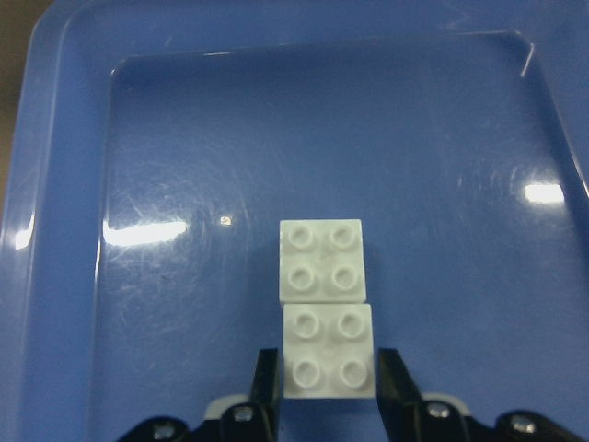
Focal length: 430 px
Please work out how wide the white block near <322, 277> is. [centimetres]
Probably around 3.2 cm.
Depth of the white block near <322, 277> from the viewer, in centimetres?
Somewhere near 16.2 cm.
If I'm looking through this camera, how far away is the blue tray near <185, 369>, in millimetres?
Its depth is about 168 mm.
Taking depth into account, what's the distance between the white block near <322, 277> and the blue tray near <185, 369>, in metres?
0.066 m
